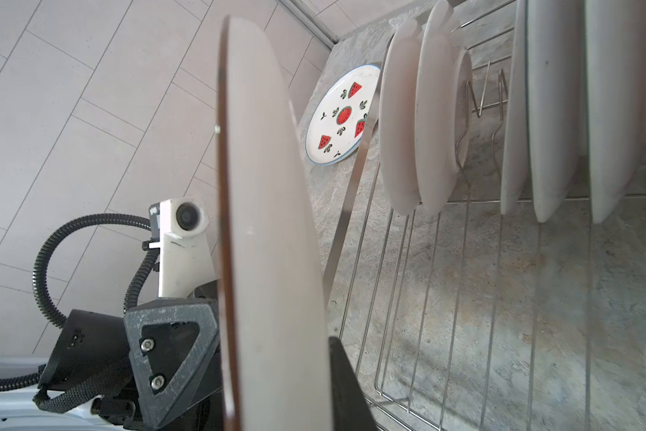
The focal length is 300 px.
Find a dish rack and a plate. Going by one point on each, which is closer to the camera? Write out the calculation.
Dish rack: at (503, 323), depth ~ 26.5 cm
Plate: at (337, 124), depth ~ 59.4 cm
Comparison: 26.5 < 59.4
Closer: dish rack
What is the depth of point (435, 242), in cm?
34.3
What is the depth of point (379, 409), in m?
0.315
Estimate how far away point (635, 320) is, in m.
0.207
